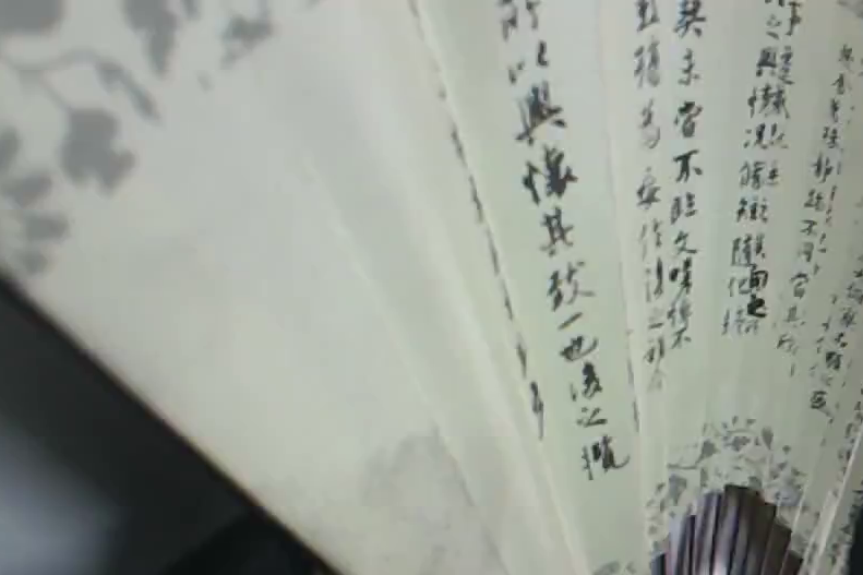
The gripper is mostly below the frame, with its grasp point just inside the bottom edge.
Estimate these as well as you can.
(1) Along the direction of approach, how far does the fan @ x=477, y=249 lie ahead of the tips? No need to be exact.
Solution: About 0.04 m
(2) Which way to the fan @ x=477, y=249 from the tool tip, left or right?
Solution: Left
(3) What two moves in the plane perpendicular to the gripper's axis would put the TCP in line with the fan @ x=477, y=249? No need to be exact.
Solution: Left 0.02 m / up 0.03 m
